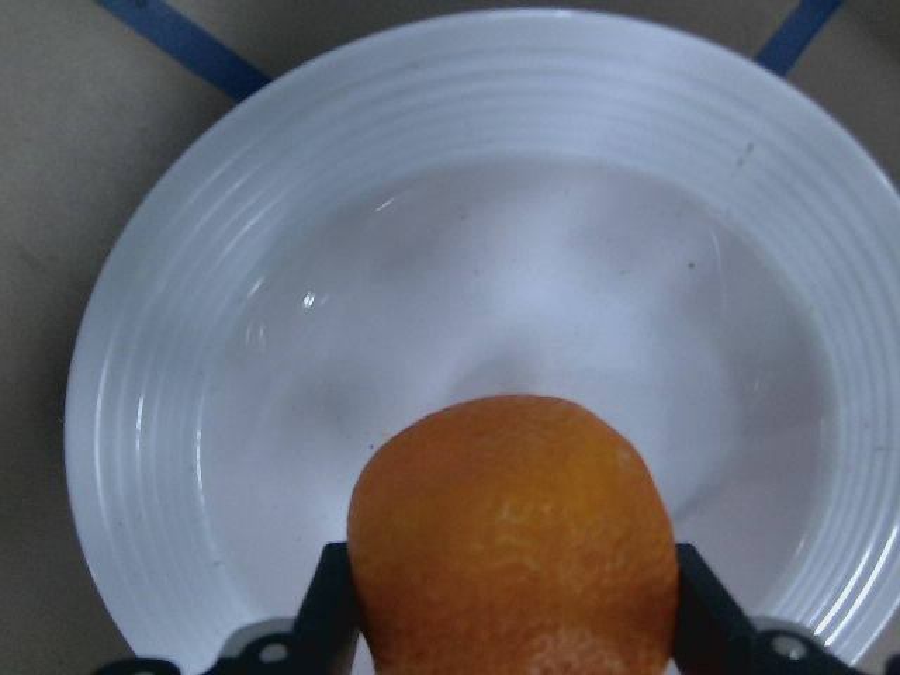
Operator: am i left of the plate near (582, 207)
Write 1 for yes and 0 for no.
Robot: 1
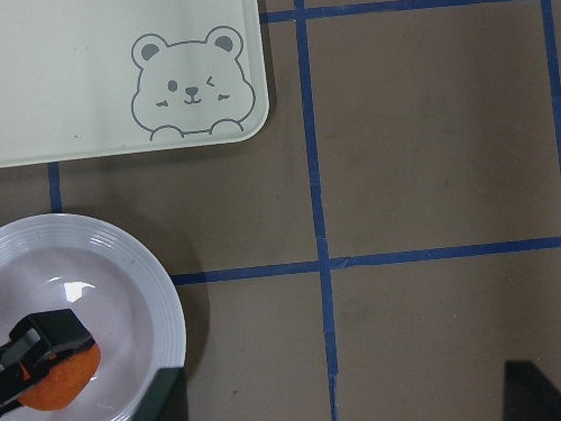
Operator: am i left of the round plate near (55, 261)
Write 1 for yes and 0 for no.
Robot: 0
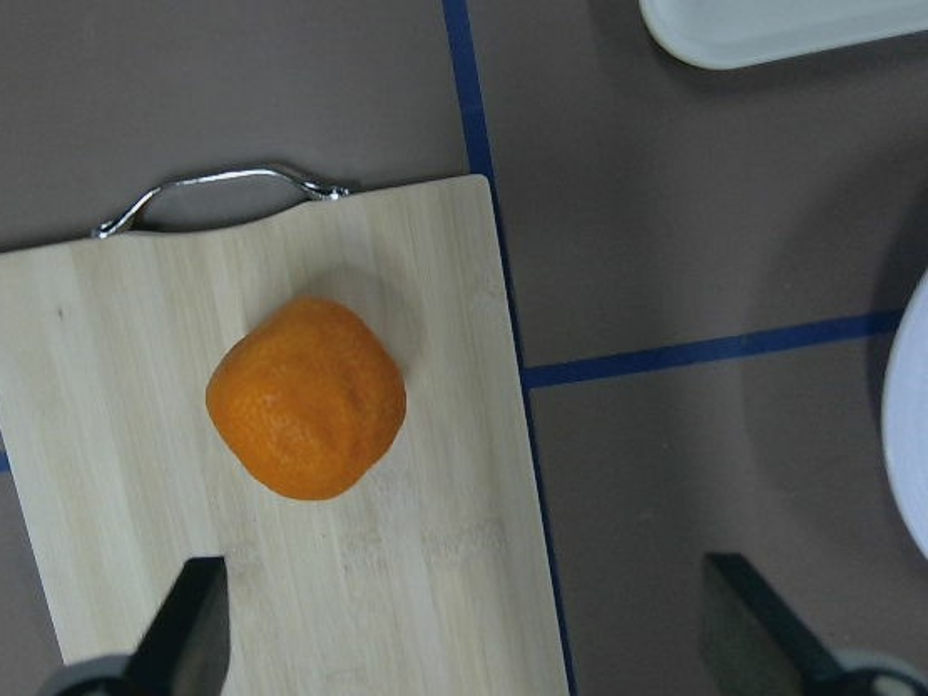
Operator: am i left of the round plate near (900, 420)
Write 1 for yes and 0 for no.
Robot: 1
